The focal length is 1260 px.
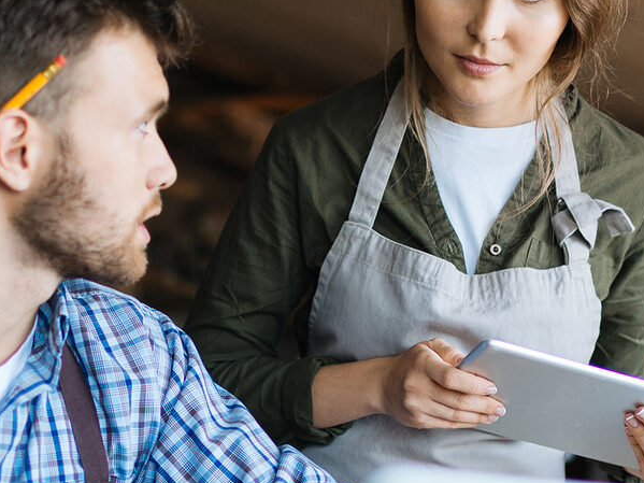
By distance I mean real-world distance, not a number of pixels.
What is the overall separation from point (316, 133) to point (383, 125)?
4.3 inches

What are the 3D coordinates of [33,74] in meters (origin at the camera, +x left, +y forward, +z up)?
(0.32, 1.38, 0.18)

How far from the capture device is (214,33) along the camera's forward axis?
6513 mm

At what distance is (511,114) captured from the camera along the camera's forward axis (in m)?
2.02

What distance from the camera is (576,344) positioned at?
6.60ft

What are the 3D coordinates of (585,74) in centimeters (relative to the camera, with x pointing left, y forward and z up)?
(-46, 219, 29)

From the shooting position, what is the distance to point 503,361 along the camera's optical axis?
1559 mm

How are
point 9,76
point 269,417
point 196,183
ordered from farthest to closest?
point 196,183
point 269,417
point 9,76

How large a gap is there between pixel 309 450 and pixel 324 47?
15.1ft

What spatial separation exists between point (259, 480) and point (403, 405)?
261mm

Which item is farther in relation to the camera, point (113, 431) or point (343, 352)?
point (343, 352)

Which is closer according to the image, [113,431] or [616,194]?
[113,431]

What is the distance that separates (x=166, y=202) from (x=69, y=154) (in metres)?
5.27

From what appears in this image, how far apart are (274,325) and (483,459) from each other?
395mm

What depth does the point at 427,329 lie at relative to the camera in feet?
6.35

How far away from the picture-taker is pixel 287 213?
203cm

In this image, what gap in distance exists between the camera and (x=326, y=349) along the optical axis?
204 cm

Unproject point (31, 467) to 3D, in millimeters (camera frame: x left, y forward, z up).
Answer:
(320, 1398, -248)

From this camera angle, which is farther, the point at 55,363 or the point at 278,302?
the point at 278,302

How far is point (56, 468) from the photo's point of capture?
4.69 ft

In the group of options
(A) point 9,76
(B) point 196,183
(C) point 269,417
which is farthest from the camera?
(B) point 196,183

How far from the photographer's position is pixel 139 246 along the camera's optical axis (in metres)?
1.46

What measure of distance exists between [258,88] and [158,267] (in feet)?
4.14
